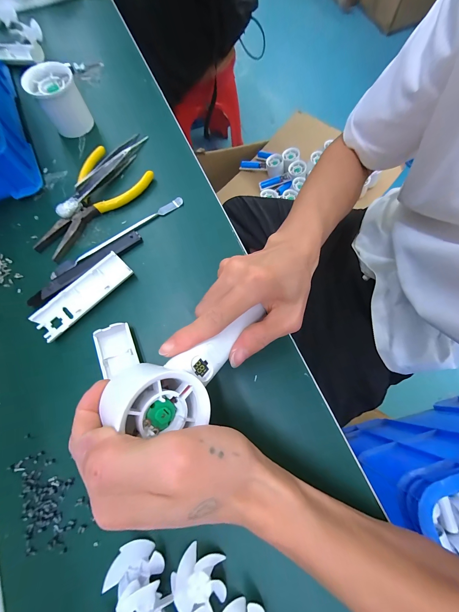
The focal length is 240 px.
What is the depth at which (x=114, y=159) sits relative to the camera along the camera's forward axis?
0.293 meters

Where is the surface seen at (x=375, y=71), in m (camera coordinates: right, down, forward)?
(0.997, -1.594, 1.606)

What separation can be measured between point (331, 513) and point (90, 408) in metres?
0.168

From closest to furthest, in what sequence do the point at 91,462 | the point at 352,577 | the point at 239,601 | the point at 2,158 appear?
the point at 91,462, the point at 352,577, the point at 239,601, the point at 2,158

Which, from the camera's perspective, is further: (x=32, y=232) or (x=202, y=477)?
(x=32, y=232)

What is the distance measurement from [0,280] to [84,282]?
0.096 m

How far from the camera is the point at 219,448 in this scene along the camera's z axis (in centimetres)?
12.4

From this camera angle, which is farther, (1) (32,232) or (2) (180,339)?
(1) (32,232)

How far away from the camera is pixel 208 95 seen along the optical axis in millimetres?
841

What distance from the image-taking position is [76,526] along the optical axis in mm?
193

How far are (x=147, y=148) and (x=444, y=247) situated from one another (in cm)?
36.5

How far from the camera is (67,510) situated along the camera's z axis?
0.196m

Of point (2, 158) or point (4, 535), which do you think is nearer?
point (4, 535)

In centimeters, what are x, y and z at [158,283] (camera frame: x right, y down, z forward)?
(-7.9, -2.5, 26.5)

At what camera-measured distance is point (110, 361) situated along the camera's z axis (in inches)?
8.97

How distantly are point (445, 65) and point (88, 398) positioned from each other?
1.208 ft

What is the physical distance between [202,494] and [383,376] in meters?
0.403

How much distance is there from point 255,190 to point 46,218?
725 mm

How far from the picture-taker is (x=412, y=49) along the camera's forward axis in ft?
0.701

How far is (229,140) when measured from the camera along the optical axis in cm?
123.7

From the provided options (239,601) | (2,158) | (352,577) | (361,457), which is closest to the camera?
(352,577)

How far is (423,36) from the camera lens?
0.206 meters

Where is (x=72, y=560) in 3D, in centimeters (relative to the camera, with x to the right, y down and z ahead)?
(-12.3, 19.9, 18.5)
